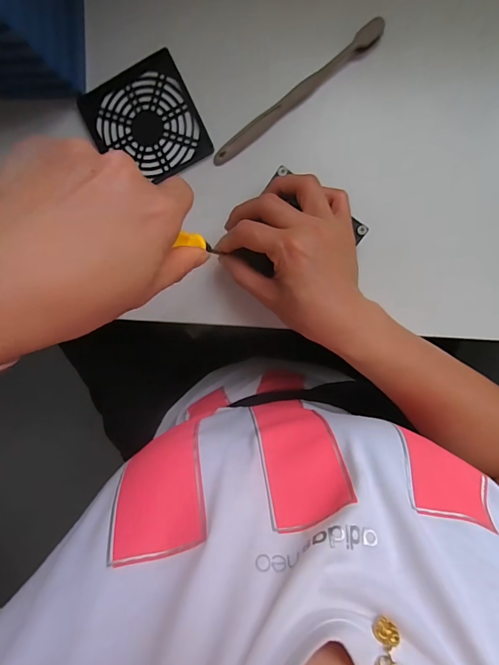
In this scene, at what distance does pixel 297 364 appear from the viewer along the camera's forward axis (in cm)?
51.7

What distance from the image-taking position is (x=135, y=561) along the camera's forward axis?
20.2cm

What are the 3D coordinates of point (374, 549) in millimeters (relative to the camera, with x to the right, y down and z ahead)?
(68, 117, 207)

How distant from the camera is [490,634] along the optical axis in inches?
7.05

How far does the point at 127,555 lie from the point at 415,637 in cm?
14.7

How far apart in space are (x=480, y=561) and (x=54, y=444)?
62.93 inches

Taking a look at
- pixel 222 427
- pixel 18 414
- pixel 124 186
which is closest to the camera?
pixel 124 186

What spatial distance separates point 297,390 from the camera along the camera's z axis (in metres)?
0.434

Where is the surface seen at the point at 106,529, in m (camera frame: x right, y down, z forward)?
(-0.081, 0.112, 0.217)

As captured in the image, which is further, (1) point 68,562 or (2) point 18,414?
(2) point 18,414

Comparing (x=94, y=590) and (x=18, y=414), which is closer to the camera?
(x=94, y=590)

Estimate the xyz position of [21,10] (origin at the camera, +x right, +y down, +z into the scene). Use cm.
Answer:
(-15.8, -22.4, 26.6)

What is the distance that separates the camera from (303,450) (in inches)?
10.52

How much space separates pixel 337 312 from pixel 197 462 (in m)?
0.145

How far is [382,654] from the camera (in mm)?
171

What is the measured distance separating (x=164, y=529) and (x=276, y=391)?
0.780 ft

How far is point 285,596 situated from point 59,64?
0.407m

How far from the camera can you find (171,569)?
0.654 ft

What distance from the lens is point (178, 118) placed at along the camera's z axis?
350 millimetres

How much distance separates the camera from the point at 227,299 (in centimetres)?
37.0

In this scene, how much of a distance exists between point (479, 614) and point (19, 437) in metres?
1.594

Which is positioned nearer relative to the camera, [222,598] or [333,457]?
[222,598]

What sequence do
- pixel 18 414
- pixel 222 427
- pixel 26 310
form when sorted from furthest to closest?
pixel 18 414, pixel 222 427, pixel 26 310
